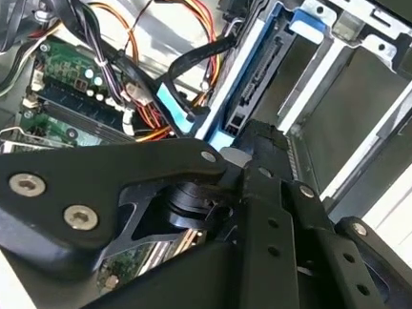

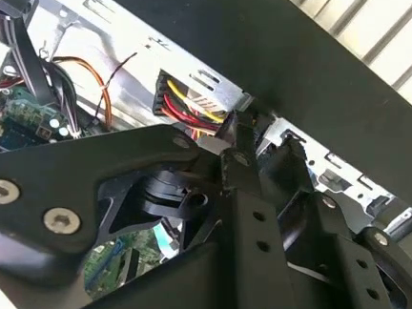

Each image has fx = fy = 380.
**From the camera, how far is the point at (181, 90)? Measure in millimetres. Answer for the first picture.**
364

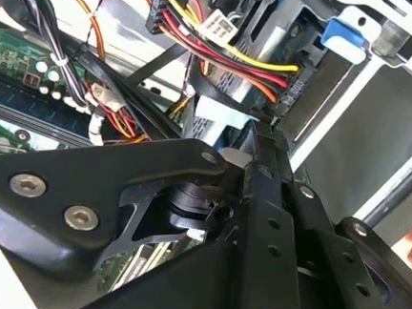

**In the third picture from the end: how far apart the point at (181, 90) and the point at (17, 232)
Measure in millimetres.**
306

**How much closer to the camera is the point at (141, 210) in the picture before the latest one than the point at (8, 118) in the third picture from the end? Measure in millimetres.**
279

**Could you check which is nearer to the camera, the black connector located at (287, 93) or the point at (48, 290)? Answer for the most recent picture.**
point at (48, 290)

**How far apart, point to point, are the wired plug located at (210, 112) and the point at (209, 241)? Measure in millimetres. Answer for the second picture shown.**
99

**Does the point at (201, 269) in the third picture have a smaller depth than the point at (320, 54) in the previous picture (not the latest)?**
Yes.

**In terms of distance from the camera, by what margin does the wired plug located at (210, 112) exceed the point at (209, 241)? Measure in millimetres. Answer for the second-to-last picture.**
91

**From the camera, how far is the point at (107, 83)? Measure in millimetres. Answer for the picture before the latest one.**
321

